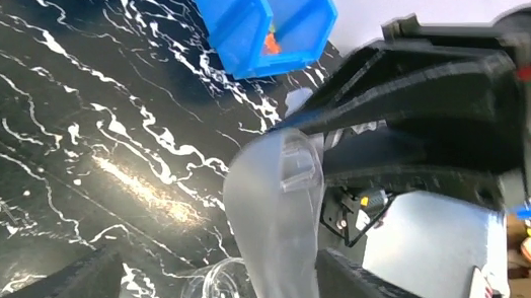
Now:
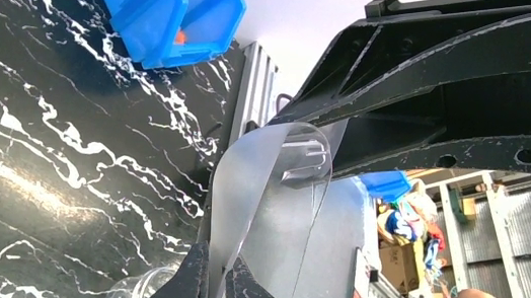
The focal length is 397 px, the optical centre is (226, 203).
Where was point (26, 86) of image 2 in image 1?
[132, 98]
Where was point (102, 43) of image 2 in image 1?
[199, 58]
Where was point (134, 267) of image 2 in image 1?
[214, 257]
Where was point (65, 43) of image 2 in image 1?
[166, 60]
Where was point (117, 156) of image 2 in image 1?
[206, 158]
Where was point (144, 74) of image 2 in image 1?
[237, 84]
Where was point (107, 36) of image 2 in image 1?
[204, 53]
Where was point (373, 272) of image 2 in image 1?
[496, 296]
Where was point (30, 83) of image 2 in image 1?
[135, 95]
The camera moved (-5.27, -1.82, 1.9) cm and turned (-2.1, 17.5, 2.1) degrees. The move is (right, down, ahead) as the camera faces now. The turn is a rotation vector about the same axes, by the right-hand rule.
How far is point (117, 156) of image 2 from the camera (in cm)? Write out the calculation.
Match in image 1: (206, 158)
Lens distortion: small
Corrected for the turn = (206, 158) rotated by (2.1, -17.5, -2.1) degrees = (76, 143)
Parallax in x = 76 - 117 = -41 px
Pixels from centre = 76 - 226 = -150 px
Depth = (focal length × move right - pixels from centre × move ahead) / parallax = (397 × (-5.27) - (-150) × 1.9) / (-41) = (-2092.19 - (-285)) / (-41) = -1807.19 / (-41) = 44.1 cm
